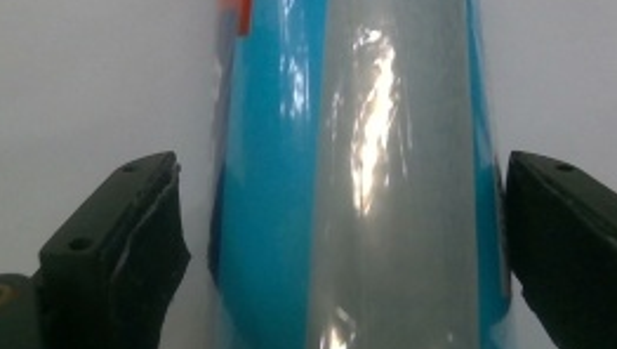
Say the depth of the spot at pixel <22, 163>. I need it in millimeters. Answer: 123 millimeters
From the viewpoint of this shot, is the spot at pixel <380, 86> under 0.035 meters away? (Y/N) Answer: N
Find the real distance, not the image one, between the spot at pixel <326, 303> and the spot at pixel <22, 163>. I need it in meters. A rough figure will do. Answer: 0.09 meters
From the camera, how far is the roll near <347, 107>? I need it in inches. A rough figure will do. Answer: 3 inches
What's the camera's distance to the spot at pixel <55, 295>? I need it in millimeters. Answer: 65 millimeters
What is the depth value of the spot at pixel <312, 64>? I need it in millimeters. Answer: 72 millimeters
